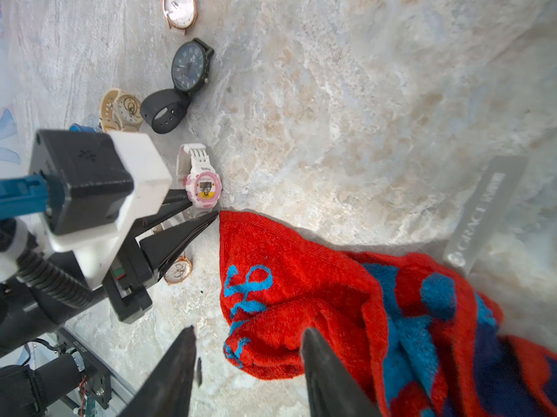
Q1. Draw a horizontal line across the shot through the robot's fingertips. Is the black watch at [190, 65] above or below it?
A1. above

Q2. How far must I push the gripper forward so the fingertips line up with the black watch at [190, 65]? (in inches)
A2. 7.0

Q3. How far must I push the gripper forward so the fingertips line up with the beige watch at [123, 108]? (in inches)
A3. 8.0

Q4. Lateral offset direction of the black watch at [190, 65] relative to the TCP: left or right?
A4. left

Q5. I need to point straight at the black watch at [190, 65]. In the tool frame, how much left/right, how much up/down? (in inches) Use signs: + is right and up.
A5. [-2.3, 4.0]

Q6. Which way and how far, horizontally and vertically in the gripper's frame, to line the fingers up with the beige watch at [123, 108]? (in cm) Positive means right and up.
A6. [-14.1, 6.6]

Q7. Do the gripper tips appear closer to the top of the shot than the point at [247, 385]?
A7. yes

